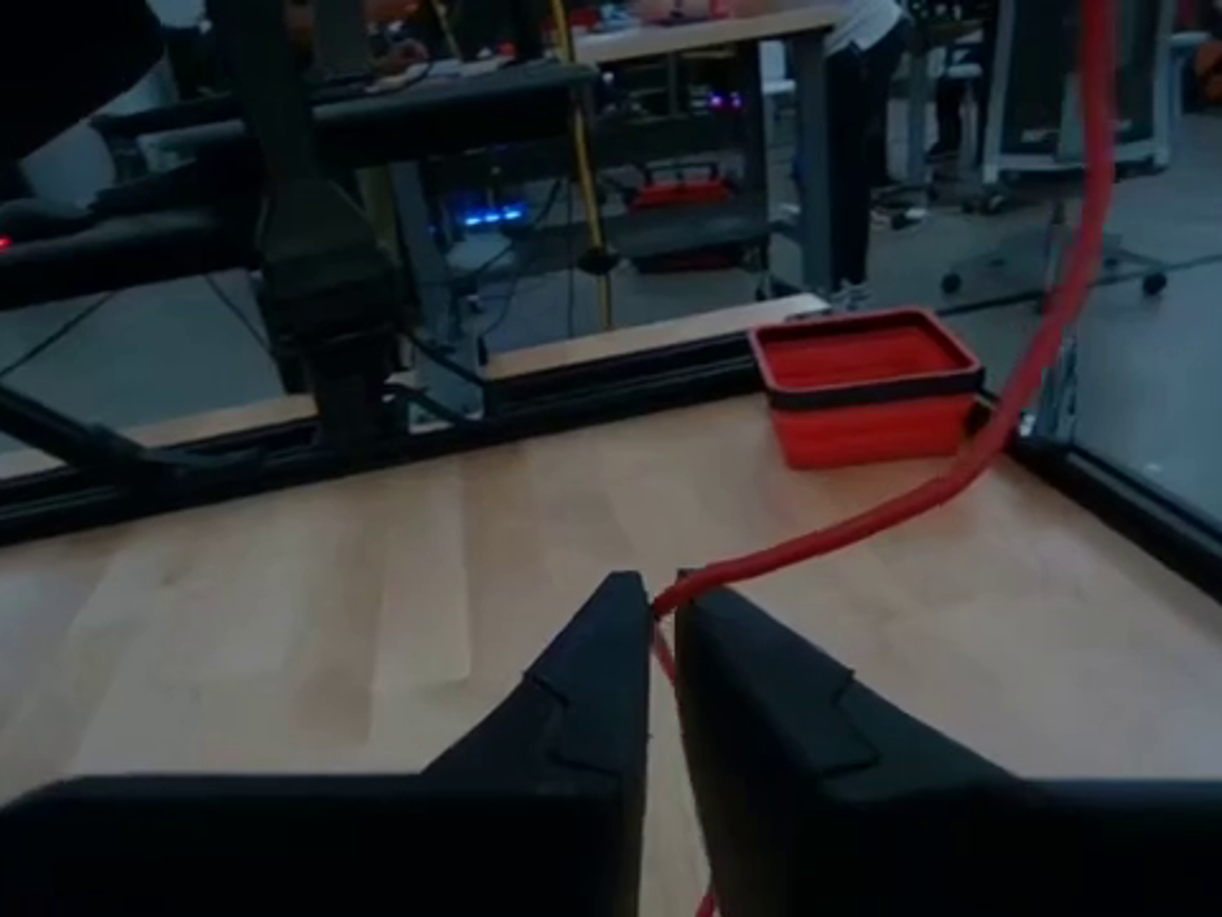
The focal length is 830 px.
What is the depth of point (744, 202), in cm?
298.0
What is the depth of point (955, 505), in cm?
41.3
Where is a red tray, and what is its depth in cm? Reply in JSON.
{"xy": [841, 429], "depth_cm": 44.7}
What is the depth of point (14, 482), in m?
0.563
